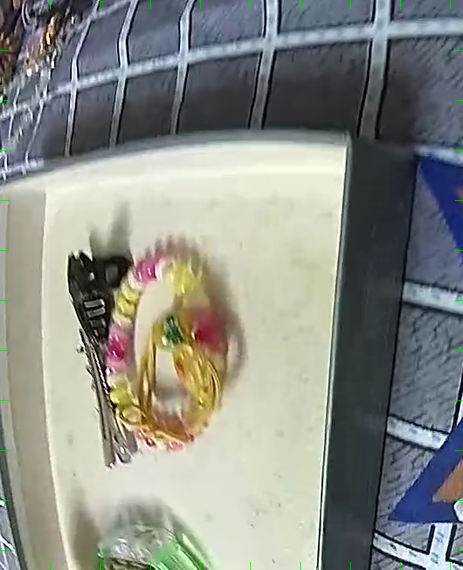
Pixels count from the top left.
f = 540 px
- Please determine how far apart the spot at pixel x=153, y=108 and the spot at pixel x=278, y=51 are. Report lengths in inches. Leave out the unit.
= 2.5
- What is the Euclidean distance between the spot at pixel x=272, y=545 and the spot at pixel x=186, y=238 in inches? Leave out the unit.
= 4.6
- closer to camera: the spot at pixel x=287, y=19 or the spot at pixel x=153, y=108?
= spot at pixel x=287, y=19
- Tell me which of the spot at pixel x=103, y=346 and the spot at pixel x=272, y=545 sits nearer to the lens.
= spot at pixel x=272, y=545
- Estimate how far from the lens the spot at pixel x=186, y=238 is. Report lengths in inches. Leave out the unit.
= 7.9
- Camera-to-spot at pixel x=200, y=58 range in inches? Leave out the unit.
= 7.9
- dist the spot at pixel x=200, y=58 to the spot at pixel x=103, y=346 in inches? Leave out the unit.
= 4.8
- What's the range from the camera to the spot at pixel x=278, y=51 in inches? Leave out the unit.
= 6.9
